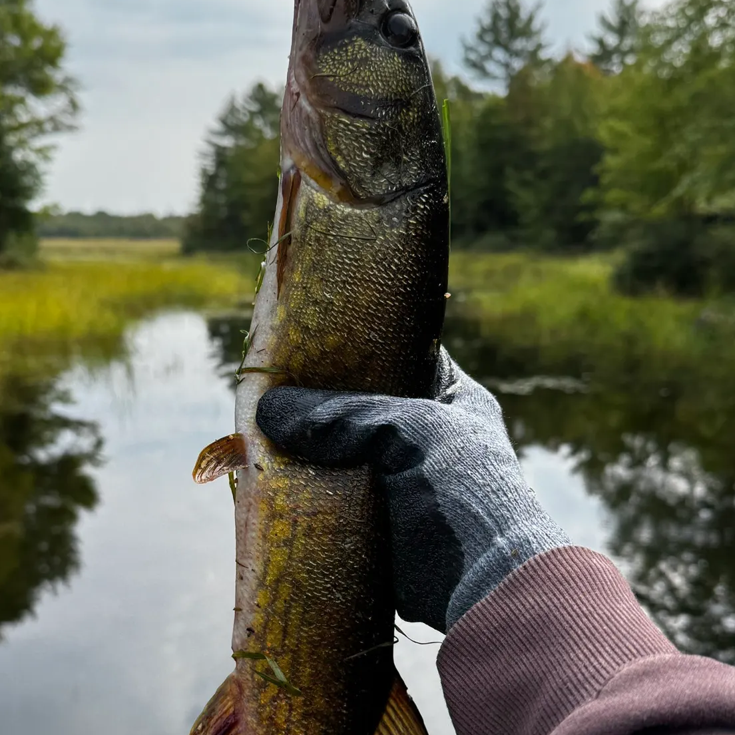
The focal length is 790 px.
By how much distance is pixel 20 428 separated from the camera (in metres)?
9.15

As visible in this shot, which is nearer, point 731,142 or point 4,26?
point 731,142

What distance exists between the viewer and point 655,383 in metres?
12.9

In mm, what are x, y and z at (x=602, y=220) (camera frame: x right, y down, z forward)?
(8468, -5339, 29035)

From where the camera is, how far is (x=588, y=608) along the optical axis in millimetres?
1342

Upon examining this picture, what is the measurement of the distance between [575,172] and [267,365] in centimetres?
3628

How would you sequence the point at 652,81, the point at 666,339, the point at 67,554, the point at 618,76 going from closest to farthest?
the point at 67,554 < the point at 666,339 < the point at 652,81 < the point at 618,76

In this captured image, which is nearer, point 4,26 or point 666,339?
point 666,339

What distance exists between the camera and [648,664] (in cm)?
118

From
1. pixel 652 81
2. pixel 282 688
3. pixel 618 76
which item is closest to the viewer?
pixel 282 688

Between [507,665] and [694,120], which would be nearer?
[507,665]

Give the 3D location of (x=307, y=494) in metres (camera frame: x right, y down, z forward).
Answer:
(-0.13, 0.26, 1.65)

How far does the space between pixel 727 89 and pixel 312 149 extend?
18.2m

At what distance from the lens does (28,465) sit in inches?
316

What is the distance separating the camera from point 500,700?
136 cm

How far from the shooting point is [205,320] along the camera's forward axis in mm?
19037

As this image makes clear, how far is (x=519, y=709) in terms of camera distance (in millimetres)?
1337

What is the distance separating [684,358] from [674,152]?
6381 millimetres

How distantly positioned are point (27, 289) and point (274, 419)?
59.3 ft

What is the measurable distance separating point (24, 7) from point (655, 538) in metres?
29.5

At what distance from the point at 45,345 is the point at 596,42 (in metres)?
48.1

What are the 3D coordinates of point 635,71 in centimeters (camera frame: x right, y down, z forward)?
(897, -994, 2667)

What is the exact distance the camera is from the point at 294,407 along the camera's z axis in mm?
1600
